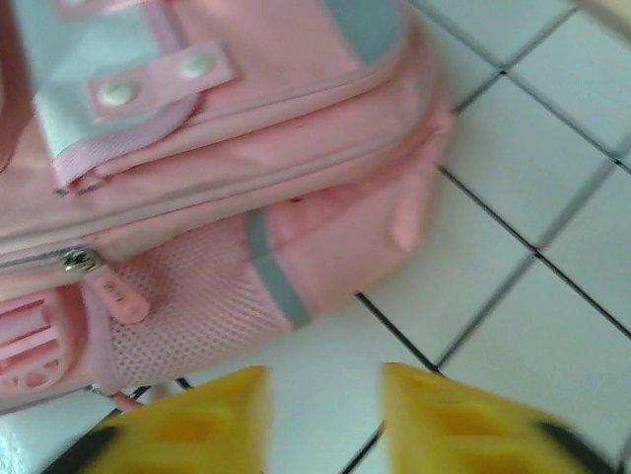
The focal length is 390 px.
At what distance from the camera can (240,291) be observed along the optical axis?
0.537 ft

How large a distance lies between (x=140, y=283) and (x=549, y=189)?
25.2cm

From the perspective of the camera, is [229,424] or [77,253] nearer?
[229,424]

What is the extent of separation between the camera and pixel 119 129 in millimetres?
151

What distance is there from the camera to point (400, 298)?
0.732ft

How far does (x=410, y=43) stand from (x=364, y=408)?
183 millimetres

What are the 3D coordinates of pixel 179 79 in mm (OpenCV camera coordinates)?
(-56, -67, 161)

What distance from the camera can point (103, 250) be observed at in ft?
0.499

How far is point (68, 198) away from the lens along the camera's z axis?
0.148m

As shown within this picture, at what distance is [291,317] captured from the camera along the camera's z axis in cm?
16.5

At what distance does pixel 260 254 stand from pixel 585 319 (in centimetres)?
19.6

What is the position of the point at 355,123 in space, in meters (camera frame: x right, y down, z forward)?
(0.018, -0.052, 0.173)

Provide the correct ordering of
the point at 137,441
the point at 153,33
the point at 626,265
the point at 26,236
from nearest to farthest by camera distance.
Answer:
the point at 137,441
the point at 26,236
the point at 153,33
the point at 626,265

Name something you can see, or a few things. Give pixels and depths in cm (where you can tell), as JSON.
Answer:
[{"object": "backpack", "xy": [247, 118], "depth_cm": 16.0}, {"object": "mesh side pocket", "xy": [188, 311]}]

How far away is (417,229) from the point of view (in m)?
0.184

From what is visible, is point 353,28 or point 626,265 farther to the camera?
point 626,265

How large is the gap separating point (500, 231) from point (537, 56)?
15.2 centimetres

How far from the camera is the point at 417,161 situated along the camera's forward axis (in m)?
0.190
